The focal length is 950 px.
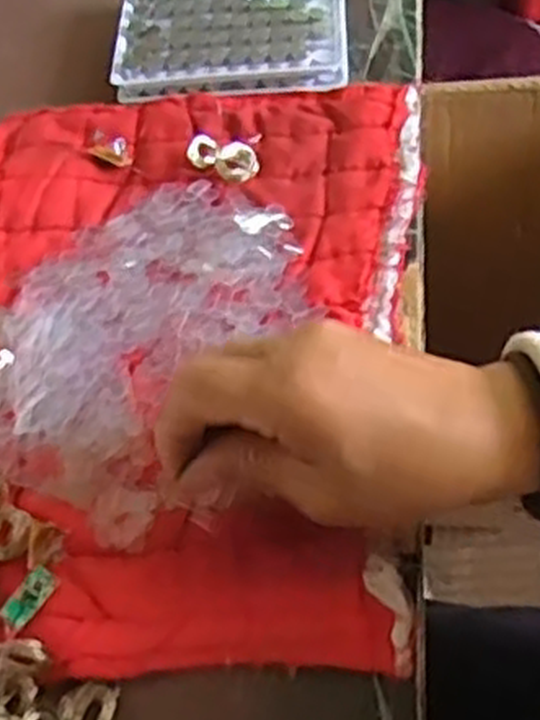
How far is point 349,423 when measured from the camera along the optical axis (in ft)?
1.05

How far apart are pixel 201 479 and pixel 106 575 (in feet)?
0.18

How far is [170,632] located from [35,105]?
1.060 ft

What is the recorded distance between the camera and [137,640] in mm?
366

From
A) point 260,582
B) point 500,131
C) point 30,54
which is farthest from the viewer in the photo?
point 500,131

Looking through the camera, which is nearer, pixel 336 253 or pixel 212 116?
pixel 336 253

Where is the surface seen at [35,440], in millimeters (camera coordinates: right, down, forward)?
(-98, 33, 418)

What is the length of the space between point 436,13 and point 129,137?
3.290ft

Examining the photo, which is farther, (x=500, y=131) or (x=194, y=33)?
(x=500, y=131)

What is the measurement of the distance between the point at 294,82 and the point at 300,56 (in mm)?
15

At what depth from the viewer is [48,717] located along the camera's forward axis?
0.36 meters

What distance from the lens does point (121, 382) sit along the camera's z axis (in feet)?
1.40

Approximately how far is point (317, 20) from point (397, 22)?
0.05 m

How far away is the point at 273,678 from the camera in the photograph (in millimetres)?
358

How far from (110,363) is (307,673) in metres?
0.16

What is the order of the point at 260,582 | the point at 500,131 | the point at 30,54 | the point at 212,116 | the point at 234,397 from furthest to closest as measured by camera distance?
the point at 500,131 → the point at 30,54 → the point at 212,116 → the point at 260,582 → the point at 234,397

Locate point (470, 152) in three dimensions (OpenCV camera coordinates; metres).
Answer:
(0.185, -0.191, 0.853)

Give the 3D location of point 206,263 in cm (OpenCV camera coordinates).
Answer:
(-3.0, -4.6, 44.9)

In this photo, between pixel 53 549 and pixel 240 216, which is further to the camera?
pixel 240 216

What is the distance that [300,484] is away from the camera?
1.127 feet

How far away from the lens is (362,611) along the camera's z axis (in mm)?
361

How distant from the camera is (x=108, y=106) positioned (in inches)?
20.63

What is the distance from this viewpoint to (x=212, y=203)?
0.48 meters
